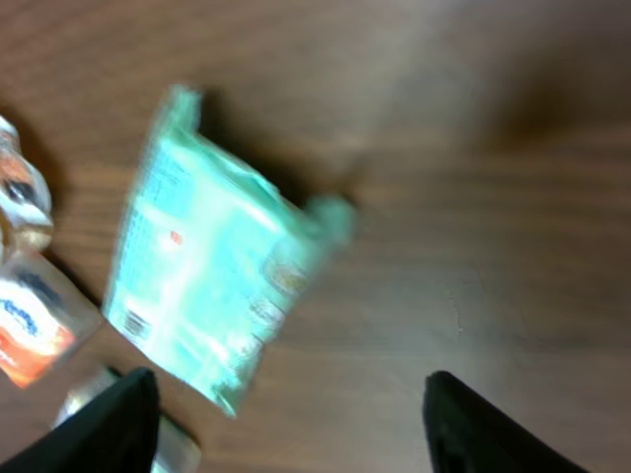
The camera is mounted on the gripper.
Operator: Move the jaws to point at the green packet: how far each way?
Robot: Getting the TCP in line with the green packet takes 27mm to the left and 6mm up.
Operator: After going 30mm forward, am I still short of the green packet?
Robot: yes
